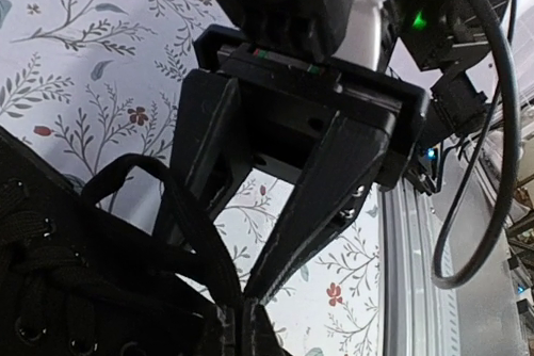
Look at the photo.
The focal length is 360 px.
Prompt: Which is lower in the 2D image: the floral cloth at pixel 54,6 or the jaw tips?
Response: In the 2D image, the jaw tips appear lower than the floral cloth at pixel 54,6.

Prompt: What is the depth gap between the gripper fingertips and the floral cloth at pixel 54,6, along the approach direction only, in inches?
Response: The floral cloth at pixel 54,6: 6.7 in.

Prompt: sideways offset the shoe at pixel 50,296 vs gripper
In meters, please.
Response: 0.057 m to the left to line up with the shoe at pixel 50,296.

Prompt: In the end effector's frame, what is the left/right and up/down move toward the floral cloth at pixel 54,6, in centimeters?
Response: Aligning the claw with the floral cloth at pixel 54,6 in the end effector's frame takes 12.6 cm to the left and 7.3 cm up.

